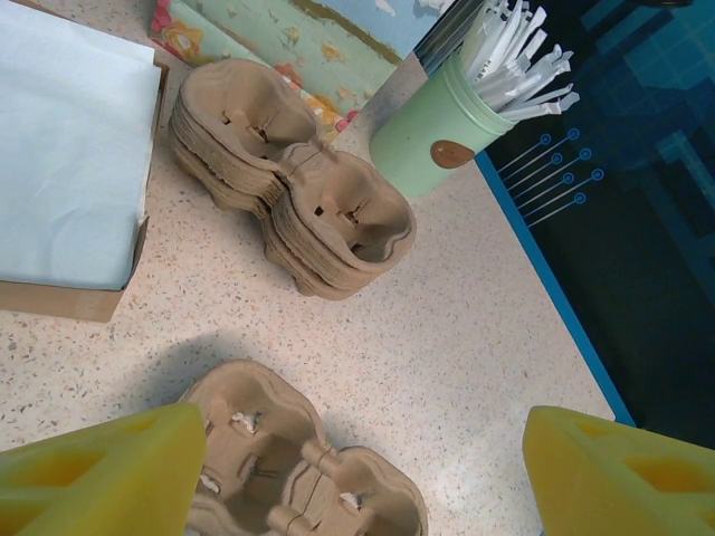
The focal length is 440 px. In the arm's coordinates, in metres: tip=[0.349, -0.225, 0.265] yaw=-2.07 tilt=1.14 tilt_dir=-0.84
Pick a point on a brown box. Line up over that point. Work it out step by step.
Brown box: pixel (80, 304)
Spot straight below the gripper: (126, 495)
Gap right in the picture: about -0.060 m
Gap up in the picture: about 0.100 m
Picture right, in the arm's axes = (cos(yaw), sin(yaw)) = (cos(-2.07), sin(-2.07)) = (-0.479, -0.878)
Picture up, in the arm's axes = (-sin(yaw), cos(yaw)) = (0.878, -0.479)
Move = gap right * picture right + gap up * picture up = -0.060 * (-0.479, -0.878) + 0.100 * (0.878, -0.479) = (0.117, 0.005) m
Target = tip + move = (0.349, -0.225) + (0.117, 0.005) = (0.466, -0.220) m
Length of the move = sqrt(0.117^2 + 0.005^2) = 0.117 m
Already lined up (within 0.02 m)? 0.117 >= 0.02, so no
